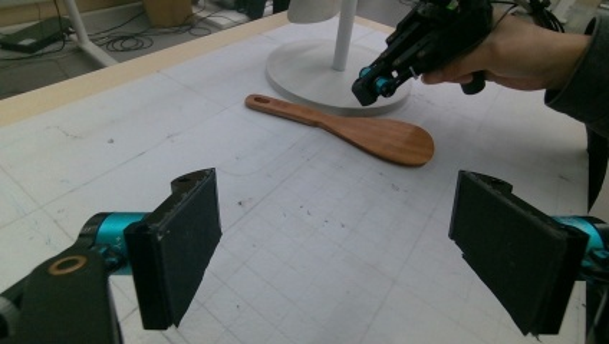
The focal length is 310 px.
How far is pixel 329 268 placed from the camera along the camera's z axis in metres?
0.229

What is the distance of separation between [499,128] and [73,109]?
506mm

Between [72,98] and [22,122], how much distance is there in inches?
2.32

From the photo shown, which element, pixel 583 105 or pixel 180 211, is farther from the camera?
pixel 583 105

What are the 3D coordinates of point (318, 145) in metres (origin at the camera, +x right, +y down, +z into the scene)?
(0.016, -0.027, 0.332)

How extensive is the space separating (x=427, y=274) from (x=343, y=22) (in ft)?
1.041

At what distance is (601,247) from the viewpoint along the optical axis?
71mm

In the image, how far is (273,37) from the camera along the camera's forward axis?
0.530 metres

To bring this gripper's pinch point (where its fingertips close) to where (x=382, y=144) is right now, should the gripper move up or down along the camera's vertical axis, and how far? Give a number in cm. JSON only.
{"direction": "up", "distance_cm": 3.5}

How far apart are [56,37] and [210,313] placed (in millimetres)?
2114

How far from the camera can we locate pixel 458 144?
1.186 feet

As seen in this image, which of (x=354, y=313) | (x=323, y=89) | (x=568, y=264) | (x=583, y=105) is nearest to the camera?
(x=568, y=264)

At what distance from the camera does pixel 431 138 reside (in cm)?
35.0

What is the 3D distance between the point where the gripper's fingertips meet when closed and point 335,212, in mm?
159

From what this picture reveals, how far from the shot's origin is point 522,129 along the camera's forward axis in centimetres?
39.9

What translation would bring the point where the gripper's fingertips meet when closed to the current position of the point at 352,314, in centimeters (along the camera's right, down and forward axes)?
(2.2, 8.9, 9.3)

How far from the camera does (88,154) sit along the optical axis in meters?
0.291

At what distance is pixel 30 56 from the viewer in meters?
1.599

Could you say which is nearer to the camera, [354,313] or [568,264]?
[568,264]

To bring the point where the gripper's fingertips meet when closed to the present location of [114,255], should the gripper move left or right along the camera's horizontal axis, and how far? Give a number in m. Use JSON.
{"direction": "left", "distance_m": 0.055}

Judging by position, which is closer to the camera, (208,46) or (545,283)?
(545,283)

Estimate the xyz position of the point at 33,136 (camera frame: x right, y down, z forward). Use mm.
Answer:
(-264, -33, 302)

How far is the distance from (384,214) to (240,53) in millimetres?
339

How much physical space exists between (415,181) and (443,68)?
0.109 m

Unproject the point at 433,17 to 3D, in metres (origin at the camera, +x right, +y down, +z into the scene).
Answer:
(0.116, -0.137, 0.276)

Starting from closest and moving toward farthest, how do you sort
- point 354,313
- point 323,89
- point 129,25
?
point 354,313 < point 323,89 < point 129,25

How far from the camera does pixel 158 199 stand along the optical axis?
0.851 feet
